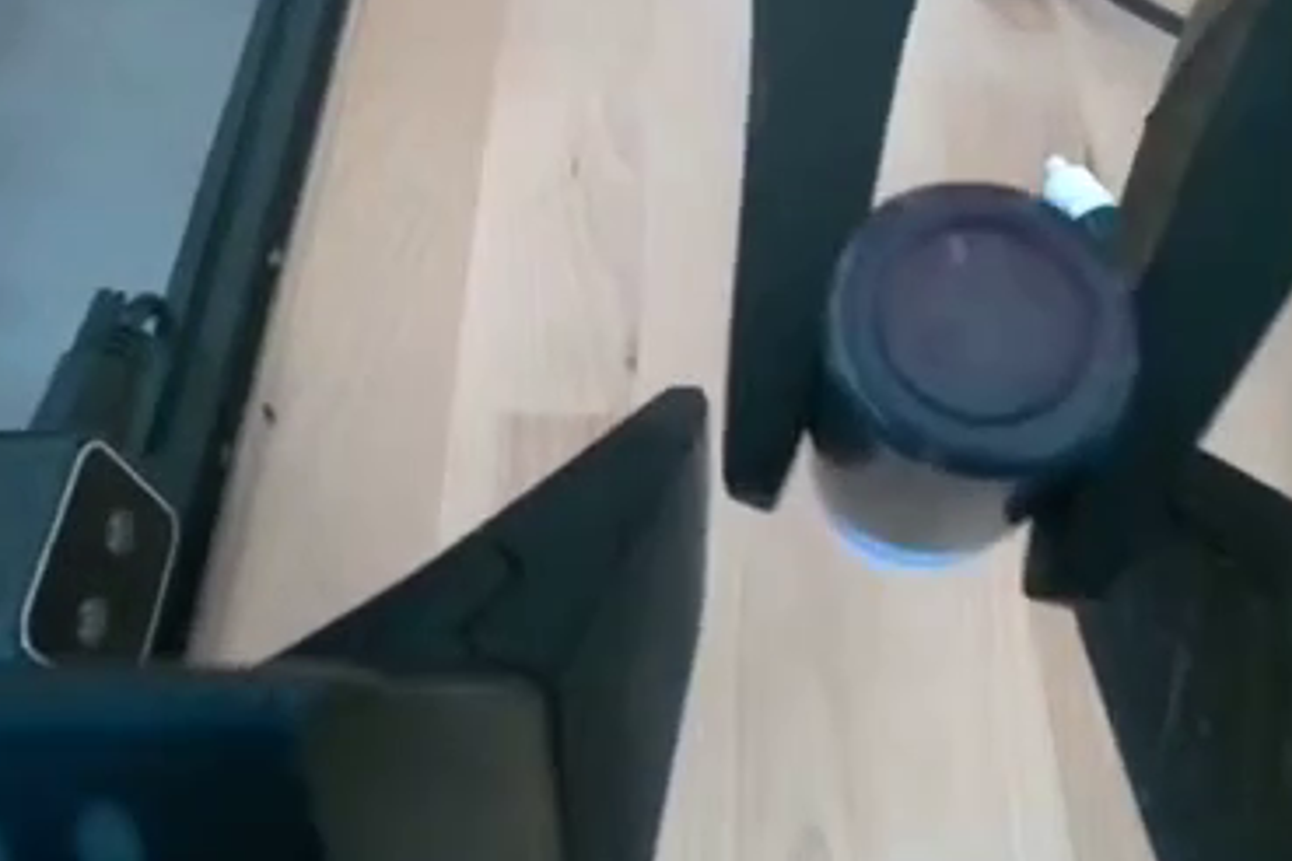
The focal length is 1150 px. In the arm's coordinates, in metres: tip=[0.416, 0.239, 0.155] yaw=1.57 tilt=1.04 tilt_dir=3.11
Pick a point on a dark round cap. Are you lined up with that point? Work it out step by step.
Dark round cap: pixel (971, 320)
Spot straight below the gripper: (885, 466)
Error right in the picture: about 0.001 m
Error up in the picture: about -0.008 m, after correcting for the viewing angle (in raw pixels, the point is above the landing spot)
Picture right, in the arm's axes = (cos(yaw), sin(yaw)) = (cos(1.57), sin(1.57)) = (0.001, 1.000)
Picture up, in the arm's axes = (-sin(yaw), cos(yaw)) = (-1.000, 0.001)
Move = error right * picture right + error up * picture up = 0.001 * (0.001, 1.000) + (-0.008) * (-1.000, 0.001) = (0.008, 0.001) m
Target = tip + move = (0.416, 0.239) + (0.008, 0.001) = (0.424, 0.240) m
Length of the move = sqrt(0.008^2 + 0.001^2) = 0.008 m
Lined up (within 0.02 m)? 0.008 < 0.02, so yes
